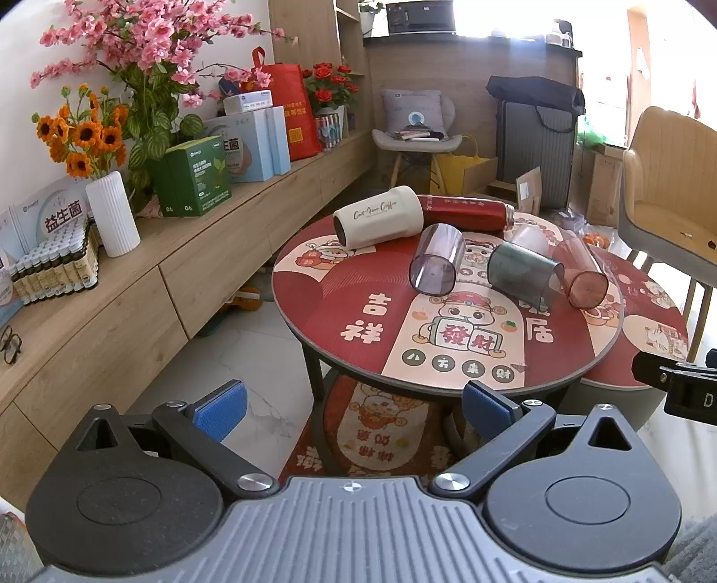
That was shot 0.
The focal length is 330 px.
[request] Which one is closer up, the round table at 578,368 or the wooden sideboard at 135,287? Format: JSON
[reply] {"result": "round table"}
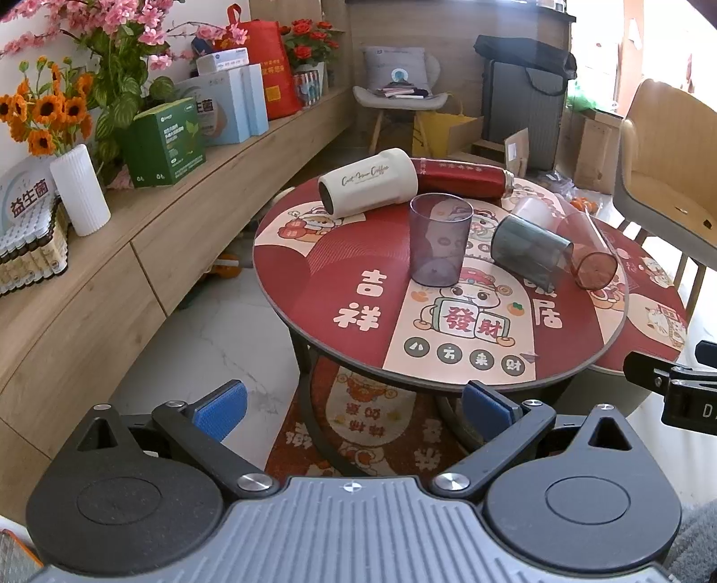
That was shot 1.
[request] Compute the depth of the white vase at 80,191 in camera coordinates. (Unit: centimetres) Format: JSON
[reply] {"result_cm": 50.0}
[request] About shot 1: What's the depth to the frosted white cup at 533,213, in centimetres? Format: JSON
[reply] {"result_cm": 39.9}
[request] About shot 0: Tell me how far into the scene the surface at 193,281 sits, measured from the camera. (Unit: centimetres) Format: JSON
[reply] {"result_cm": 75.8}
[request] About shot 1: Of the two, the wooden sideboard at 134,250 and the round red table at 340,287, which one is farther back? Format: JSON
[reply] {"result": "wooden sideboard"}
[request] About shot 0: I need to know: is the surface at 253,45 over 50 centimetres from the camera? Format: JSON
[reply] {"result": true}
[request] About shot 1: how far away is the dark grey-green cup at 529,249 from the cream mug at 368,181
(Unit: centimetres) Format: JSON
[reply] {"result_cm": 24.2}
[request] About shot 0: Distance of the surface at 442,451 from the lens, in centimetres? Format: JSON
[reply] {"result_cm": 68.1}
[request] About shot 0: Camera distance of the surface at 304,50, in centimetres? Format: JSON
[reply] {"result_cm": 137.1}
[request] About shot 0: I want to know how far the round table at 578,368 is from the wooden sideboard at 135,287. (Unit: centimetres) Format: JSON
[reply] {"result_cm": 75.9}
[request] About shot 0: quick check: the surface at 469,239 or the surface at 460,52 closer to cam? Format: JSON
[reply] {"result": "surface at 469,239"}
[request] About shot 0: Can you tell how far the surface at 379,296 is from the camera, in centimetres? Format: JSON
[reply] {"result_cm": 44.0}
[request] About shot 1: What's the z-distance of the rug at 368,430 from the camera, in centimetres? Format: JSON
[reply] {"result_cm": 69.5}
